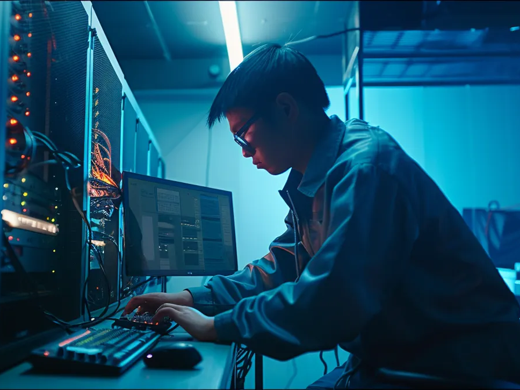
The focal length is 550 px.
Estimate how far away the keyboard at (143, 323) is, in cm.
112.9
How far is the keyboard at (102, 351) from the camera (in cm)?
79.1
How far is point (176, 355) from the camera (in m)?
0.819
